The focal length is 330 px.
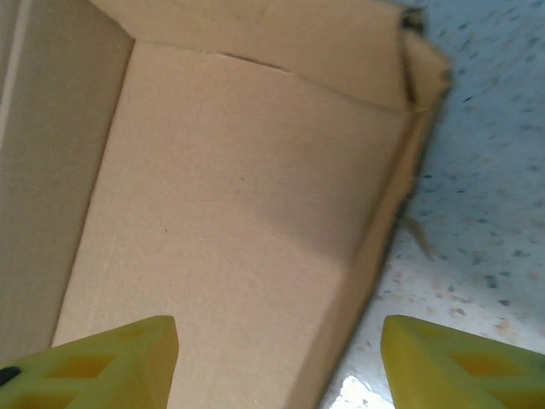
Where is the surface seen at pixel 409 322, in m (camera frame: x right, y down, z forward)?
(0.034, 0.029, 0.083)

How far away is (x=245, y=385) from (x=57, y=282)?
0.143 m

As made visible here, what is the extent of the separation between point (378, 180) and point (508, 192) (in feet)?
0.141

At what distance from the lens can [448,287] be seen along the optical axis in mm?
119

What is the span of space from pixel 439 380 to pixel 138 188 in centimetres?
17.2

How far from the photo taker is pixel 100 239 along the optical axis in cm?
20.4

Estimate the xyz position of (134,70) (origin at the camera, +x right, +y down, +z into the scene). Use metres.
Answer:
(-0.080, -0.079, 0.190)

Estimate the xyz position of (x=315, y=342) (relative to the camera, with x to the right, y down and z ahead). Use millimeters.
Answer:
(18, 57, 142)

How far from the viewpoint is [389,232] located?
5.06 inches

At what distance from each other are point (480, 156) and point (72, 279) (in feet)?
0.778

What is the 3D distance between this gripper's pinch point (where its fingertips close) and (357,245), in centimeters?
5.6

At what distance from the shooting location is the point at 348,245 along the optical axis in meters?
0.136

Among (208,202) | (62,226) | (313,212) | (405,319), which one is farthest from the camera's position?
(62,226)

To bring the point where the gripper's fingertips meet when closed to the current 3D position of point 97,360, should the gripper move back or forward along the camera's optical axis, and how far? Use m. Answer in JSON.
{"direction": "back", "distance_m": 0.022}

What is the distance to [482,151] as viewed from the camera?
11.5 centimetres

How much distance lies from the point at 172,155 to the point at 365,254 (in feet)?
0.364

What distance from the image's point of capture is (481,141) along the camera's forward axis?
0.115 meters

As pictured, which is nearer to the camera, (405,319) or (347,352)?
(405,319)

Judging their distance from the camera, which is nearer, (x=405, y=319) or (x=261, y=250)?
(x=405, y=319)

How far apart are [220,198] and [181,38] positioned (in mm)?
82

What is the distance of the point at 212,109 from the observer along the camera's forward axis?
16.5 cm

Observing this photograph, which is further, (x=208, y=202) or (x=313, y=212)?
(x=208, y=202)

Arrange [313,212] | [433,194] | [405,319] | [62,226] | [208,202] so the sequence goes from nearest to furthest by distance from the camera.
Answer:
[405,319] < [433,194] < [313,212] < [208,202] < [62,226]

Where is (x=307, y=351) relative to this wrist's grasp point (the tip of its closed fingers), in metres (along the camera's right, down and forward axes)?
(0.013, 0.027, 0.050)

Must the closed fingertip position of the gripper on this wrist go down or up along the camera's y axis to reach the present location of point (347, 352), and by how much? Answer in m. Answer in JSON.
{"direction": "down", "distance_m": 0.025}

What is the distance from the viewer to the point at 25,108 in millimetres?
160

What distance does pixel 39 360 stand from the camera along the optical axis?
0.221ft
